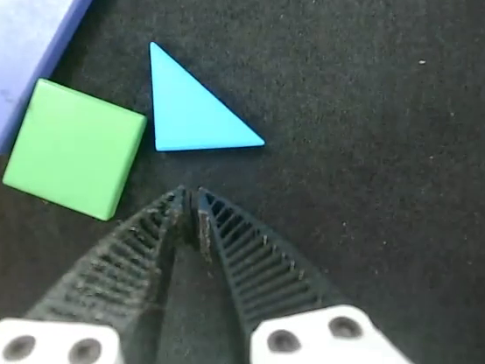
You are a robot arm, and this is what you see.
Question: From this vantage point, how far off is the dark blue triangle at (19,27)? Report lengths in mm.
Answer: 129 millimeters

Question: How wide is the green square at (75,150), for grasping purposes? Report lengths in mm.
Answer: 38 millimeters

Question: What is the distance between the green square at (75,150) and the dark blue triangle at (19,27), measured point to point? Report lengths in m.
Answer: 0.043 meters

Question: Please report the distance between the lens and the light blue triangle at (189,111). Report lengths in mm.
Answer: 128 millimeters

